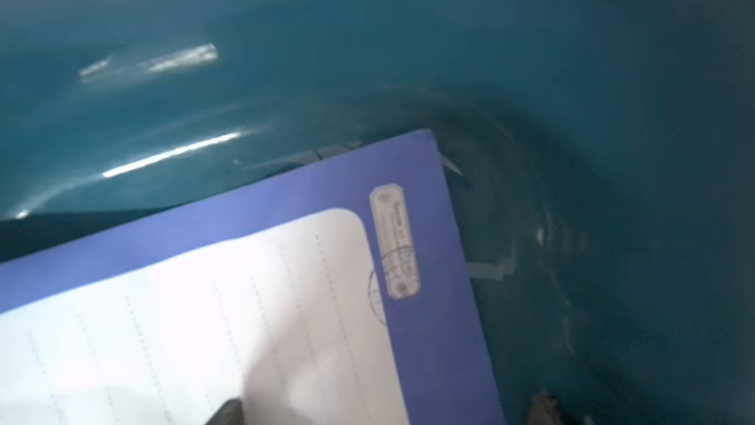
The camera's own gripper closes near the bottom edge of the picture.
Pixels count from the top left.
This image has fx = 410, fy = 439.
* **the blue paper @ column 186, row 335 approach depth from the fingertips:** 0.5 cm.
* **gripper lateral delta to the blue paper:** Left: 4.7 cm.
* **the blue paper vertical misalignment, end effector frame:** Up: 2.0 cm.
